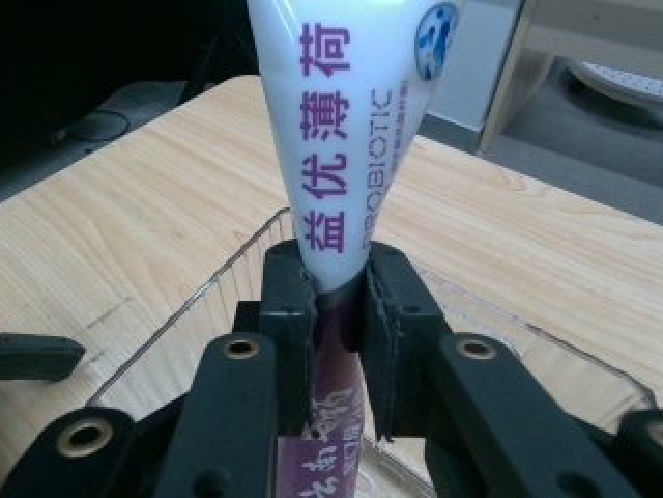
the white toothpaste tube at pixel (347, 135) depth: 2.9 inches
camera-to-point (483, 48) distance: 47.8 inches
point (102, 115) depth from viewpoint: 56.5 inches
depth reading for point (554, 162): 53.6 inches
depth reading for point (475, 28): 47.0 inches
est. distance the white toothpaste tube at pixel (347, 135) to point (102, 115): 63.8 inches
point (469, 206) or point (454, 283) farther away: point (469, 206)
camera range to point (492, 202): 13.2 inches
